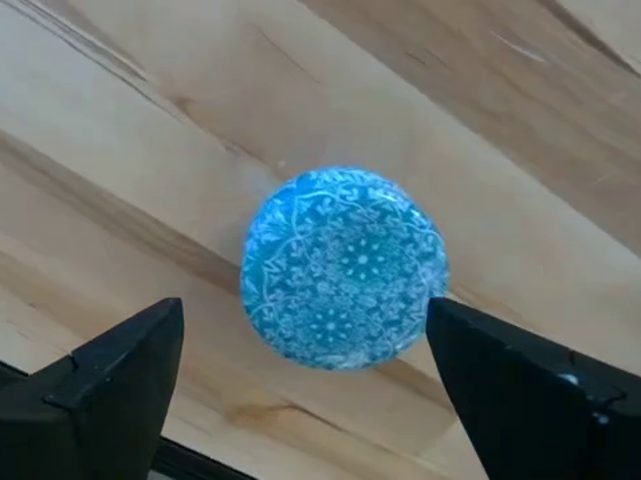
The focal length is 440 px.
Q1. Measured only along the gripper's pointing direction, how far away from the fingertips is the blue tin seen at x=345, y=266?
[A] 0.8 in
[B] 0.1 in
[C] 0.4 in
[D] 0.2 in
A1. A

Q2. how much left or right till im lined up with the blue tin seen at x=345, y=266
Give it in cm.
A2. 1.1 cm right.

